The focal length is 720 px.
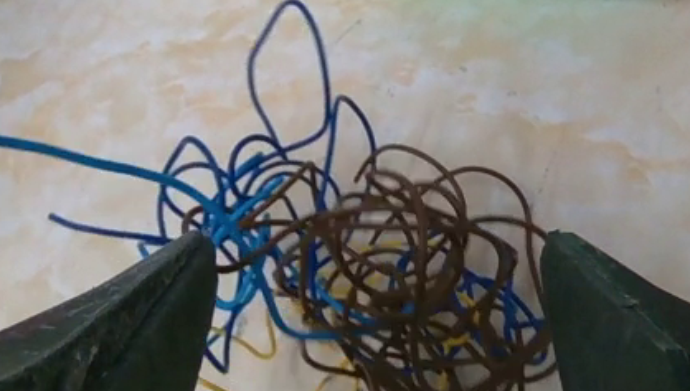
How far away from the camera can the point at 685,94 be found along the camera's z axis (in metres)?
0.216

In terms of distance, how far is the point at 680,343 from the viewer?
85 millimetres

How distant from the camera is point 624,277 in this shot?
11.2 centimetres

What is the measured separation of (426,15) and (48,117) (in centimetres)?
19.2

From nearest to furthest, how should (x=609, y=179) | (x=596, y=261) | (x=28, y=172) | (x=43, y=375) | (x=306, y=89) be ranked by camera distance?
(x=43, y=375), (x=596, y=261), (x=609, y=179), (x=306, y=89), (x=28, y=172)

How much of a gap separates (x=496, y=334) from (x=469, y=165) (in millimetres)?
59

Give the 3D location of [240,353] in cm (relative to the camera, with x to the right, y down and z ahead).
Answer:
(-3.6, 5.5, 25.6)

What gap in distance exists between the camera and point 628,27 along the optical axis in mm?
233

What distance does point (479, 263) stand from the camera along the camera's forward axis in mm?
228

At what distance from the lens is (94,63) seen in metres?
0.350

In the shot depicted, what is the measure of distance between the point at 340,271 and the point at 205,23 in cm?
15.3

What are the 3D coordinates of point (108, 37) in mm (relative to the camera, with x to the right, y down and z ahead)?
(-115, -78, 353)

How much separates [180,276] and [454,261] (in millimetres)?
115

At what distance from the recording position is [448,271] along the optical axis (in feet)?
0.730

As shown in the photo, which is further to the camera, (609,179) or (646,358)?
(609,179)

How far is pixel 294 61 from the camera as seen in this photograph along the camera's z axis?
0.964 feet

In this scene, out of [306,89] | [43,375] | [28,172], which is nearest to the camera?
[43,375]

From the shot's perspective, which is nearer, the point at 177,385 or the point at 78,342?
the point at 78,342

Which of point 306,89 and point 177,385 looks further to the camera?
point 306,89

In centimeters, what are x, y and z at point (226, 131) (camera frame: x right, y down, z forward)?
(-4.8, -2.7, 29.7)

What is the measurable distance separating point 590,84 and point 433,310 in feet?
0.301

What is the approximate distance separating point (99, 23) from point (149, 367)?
0.286 metres

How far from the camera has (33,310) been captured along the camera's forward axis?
0.308 m
